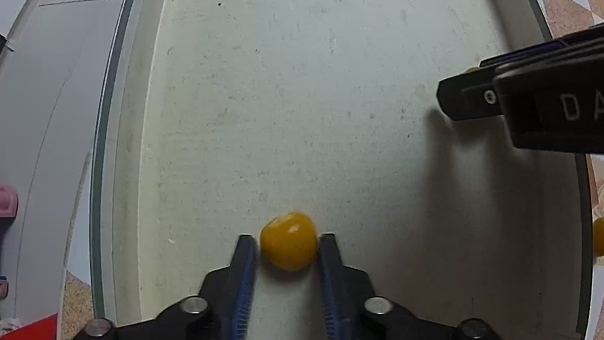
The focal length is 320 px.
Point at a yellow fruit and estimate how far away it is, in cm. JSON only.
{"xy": [288, 239], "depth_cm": 11.8}
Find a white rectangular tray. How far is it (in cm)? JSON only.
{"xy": [300, 10], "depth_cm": 15.3}
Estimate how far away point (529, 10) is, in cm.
12.4
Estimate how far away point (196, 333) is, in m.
0.070
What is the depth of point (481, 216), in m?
0.129
